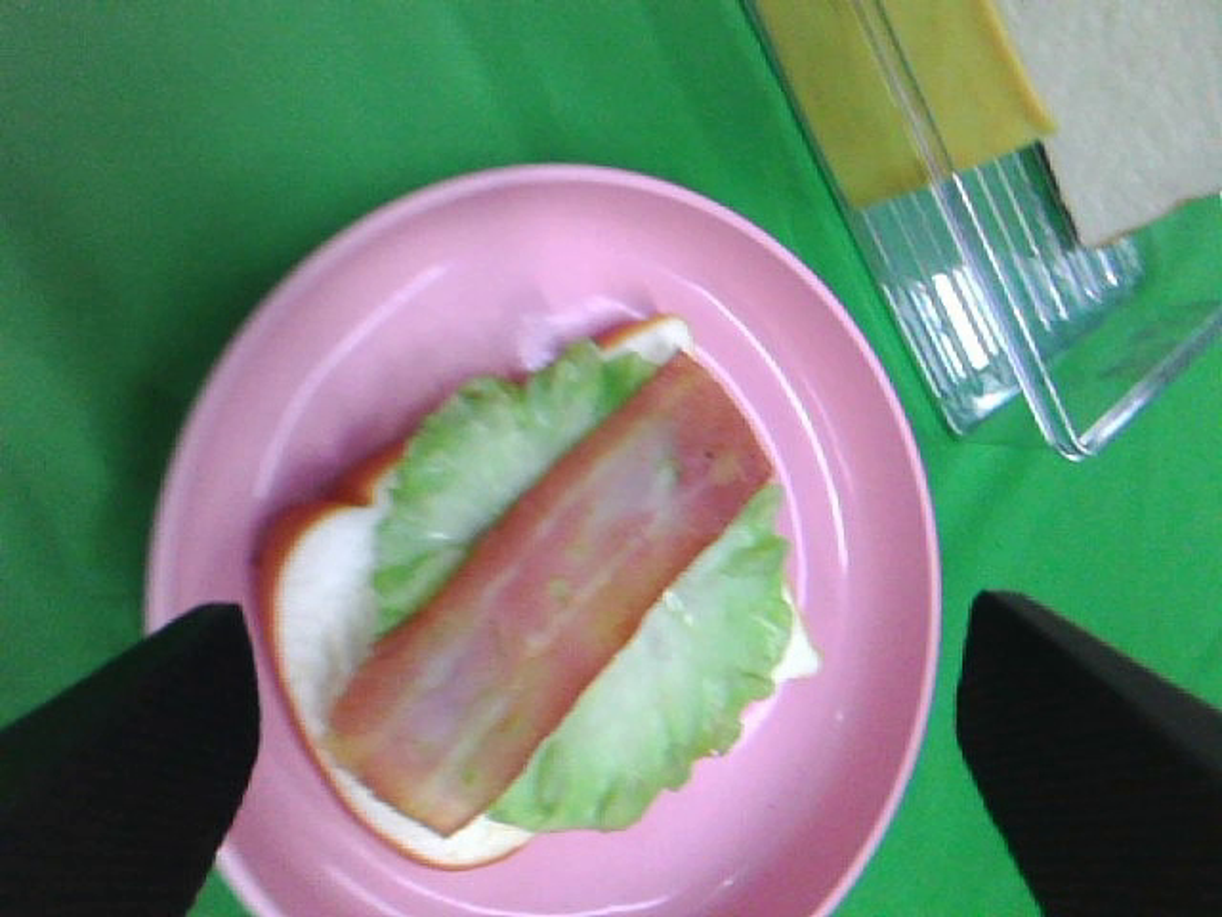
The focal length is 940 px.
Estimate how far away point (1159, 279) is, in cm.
37.8
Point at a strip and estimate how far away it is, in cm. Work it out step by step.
Position in the image: (451, 702)
Endpoints: (376, 793), (718, 387)
Size in the image = √((718 - 376)² + (793 - 387)²) = 531 px
Real size ≈ 12.4 cm
Depth = focal length · real size / size in the image = 940 · 12.4 / 531 = 22.0 cm
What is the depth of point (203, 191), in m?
0.222
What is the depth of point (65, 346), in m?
0.208
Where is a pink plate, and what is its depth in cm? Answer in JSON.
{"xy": [472, 276], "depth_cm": 23.7}
